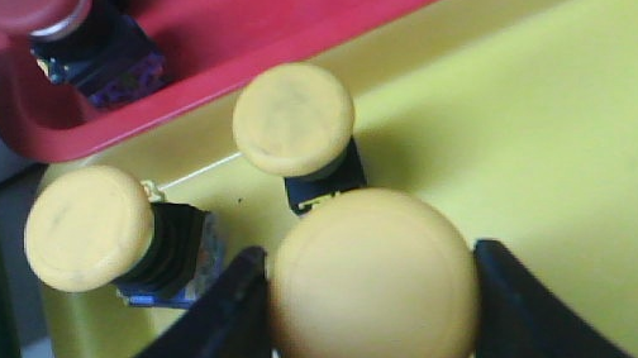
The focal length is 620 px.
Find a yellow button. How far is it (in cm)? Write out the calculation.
Location: (90, 222)
Opposite edges: (25, 253), (149, 204)
Apparent span = sqrt((149 - 25)^2 + (253 - 204)^2) = 133 px
Actual span: about 3.8 cm
Depth = focal length * actual span / apparent span = 620 * 3.8 / 133 = 17.7 cm
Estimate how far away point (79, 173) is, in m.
0.19
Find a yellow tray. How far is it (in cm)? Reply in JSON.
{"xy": [577, 104], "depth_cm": 26.1}
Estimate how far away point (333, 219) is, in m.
0.11
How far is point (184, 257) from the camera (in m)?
0.22
